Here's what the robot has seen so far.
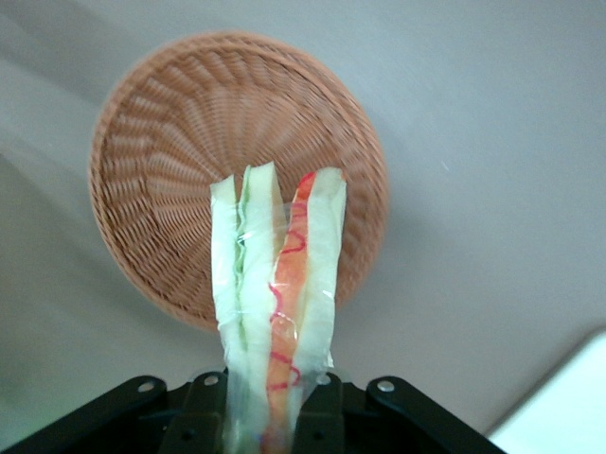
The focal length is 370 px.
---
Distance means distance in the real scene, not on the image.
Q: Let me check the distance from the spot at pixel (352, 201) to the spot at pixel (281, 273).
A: 0.248m.
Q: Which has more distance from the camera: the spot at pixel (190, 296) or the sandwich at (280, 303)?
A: The spot at pixel (190, 296).
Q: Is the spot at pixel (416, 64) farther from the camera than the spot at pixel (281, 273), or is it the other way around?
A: The spot at pixel (416, 64).
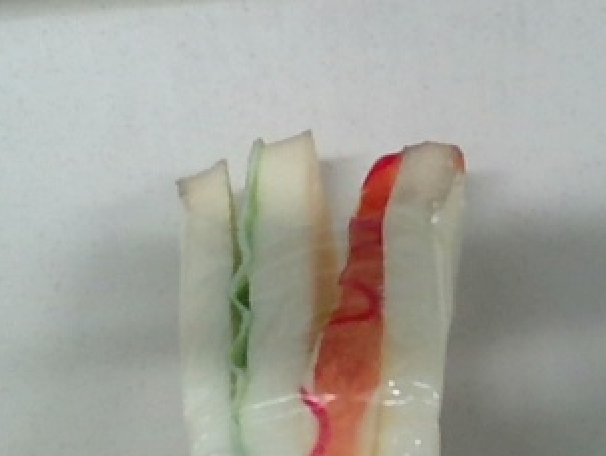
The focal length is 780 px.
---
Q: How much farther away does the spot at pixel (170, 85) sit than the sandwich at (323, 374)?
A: 0.079m.
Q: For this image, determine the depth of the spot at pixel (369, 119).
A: 0.195m.
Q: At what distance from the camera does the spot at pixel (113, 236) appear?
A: 0.198m.
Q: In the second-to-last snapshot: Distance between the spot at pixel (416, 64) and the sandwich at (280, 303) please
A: 0.304m.
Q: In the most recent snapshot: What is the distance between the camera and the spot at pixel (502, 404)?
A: 0.201m.
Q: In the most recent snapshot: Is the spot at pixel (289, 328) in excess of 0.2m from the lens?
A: No.
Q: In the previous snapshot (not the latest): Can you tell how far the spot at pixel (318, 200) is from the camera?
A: 0.141m.
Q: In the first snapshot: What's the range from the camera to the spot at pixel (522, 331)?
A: 0.410m.
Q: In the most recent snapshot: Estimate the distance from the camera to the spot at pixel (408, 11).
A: 0.192m.
